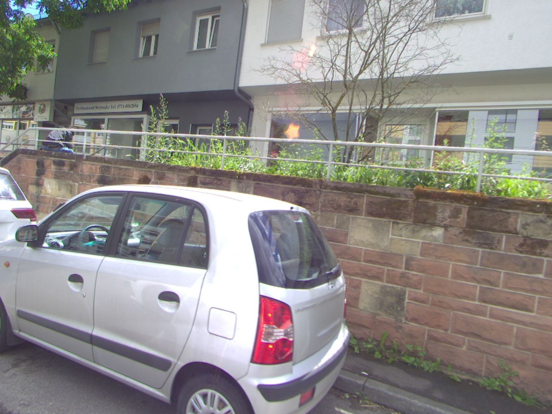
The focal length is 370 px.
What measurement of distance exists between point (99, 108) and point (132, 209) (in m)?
13.2

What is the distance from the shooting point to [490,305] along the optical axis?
11.5ft

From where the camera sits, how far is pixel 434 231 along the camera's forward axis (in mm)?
3736

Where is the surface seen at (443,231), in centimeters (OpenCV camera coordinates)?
(160, 23, 369)

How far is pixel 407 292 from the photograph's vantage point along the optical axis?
12.5 feet

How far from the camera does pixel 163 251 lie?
404cm

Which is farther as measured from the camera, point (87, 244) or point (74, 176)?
point (74, 176)

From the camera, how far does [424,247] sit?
148 inches

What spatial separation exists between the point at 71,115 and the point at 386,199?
15735 mm

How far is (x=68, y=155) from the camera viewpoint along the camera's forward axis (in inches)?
251

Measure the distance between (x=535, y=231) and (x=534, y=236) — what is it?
0.13 feet

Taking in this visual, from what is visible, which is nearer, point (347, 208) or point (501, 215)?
point (501, 215)

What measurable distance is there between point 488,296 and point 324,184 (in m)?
1.88

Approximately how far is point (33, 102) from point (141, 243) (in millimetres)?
15374

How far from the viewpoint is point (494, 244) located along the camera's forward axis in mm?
3500

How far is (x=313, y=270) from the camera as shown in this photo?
3155 mm

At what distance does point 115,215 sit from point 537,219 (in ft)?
11.4

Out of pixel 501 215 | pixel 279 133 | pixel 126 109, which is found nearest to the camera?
pixel 501 215

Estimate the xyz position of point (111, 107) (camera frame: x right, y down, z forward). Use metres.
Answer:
(-6.16, -3.57, 13.69)

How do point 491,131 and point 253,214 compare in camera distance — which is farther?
point 491,131

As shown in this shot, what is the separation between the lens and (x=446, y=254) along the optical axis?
3.66 meters

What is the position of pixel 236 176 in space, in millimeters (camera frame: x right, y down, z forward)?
(-519, -376, 4784)

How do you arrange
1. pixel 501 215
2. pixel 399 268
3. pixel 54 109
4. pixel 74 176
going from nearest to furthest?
1. pixel 501 215
2. pixel 399 268
3. pixel 74 176
4. pixel 54 109
